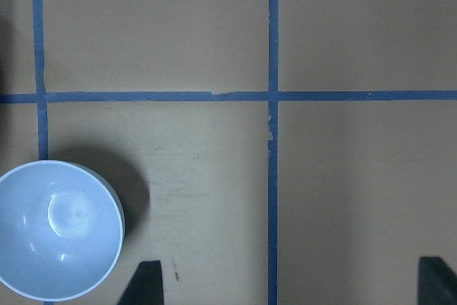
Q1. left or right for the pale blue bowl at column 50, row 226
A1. left

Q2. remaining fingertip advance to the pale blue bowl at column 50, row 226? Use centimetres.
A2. approx. 26.9 cm

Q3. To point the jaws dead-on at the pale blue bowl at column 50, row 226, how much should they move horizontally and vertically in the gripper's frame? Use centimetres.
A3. left 22.9 cm, down 8.8 cm

